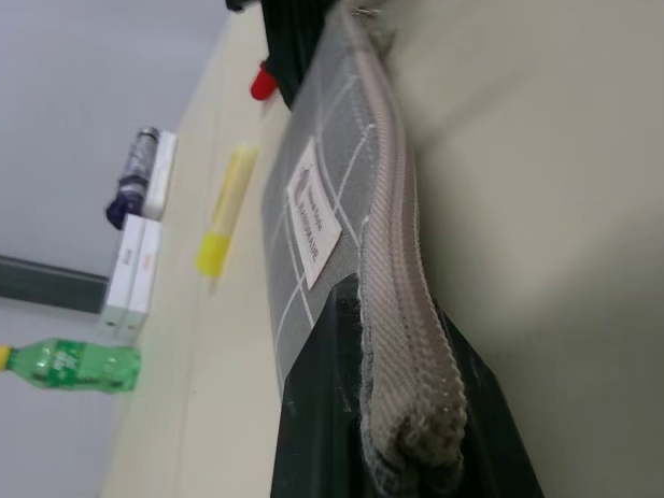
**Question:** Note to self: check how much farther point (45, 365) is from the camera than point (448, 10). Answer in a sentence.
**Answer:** The difference in camera distance, point (45, 365) minus point (448, 10), is 12.3 inches.

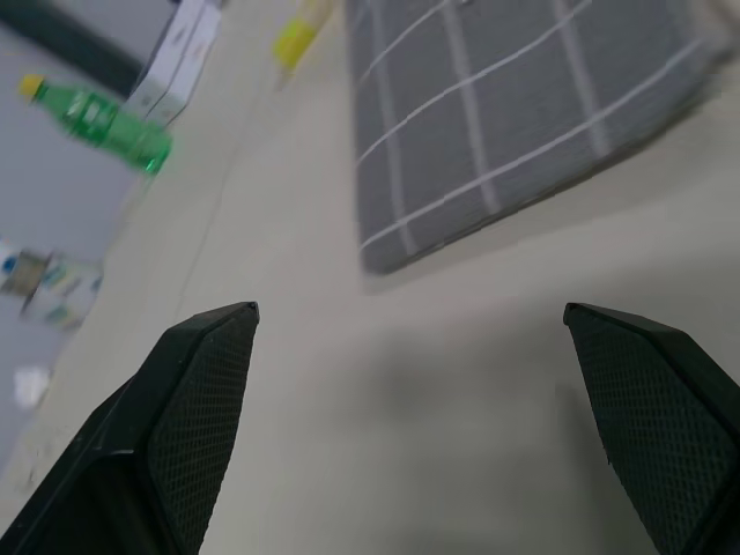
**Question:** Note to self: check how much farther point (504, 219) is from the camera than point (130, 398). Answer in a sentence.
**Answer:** The difference in camera distance, point (504, 219) minus point (130, 398), is 3.1 inches.

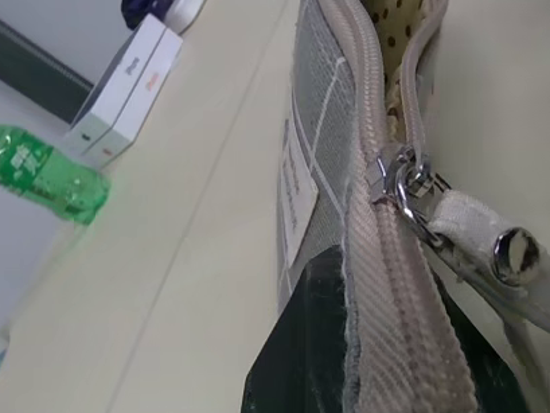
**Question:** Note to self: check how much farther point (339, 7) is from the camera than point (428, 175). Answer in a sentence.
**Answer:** The difference in camera distance, point (339, 7) minus point (428, 175), is 1.7 inches.

